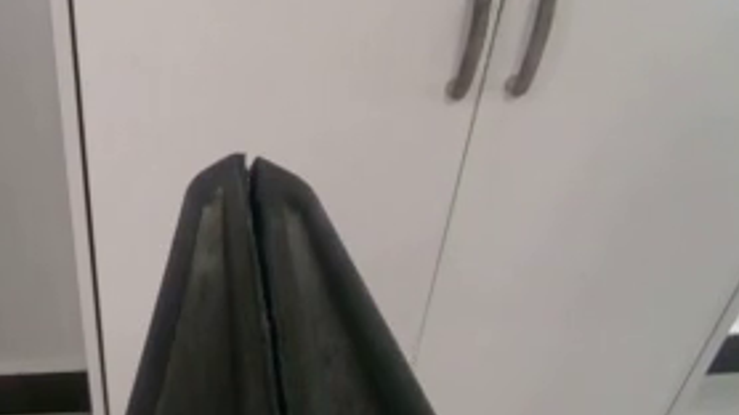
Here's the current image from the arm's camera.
| pixel (x=373, y=99) range from camera | 554mm |
| estimated depth of pixel (x=208, y=123) | 532mm |
| direct distance pixel (x=155, y=113)–pixel (x=373, y=99) | 134mm |
| pixel (x=487, y=3) depth value | 524mm |
| pixel (x=418, y=254) distance from viewpoint | 651mm |
